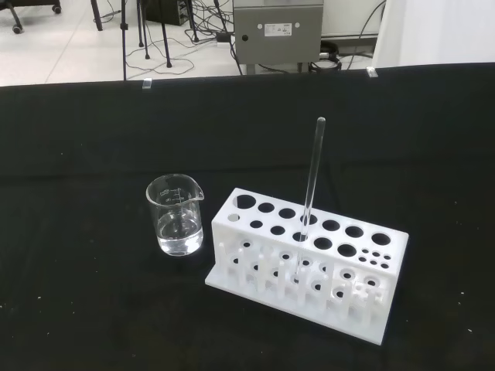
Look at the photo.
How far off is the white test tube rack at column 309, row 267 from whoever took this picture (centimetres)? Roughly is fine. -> 56
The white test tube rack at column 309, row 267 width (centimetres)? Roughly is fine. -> 13
